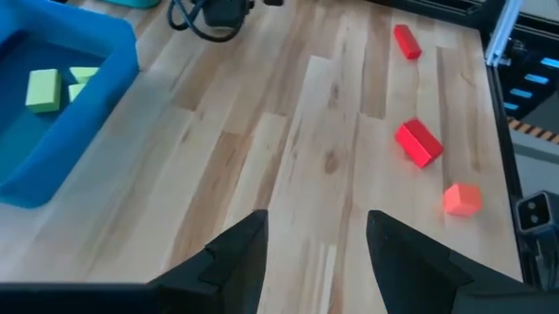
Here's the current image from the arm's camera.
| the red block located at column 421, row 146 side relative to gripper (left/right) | Right |
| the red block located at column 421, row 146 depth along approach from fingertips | 299 mm |
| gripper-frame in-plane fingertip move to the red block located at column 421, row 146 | Right 158 mm / down 51 mm |
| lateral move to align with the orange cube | Right 194 mm |
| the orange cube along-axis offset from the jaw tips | 247 mm |
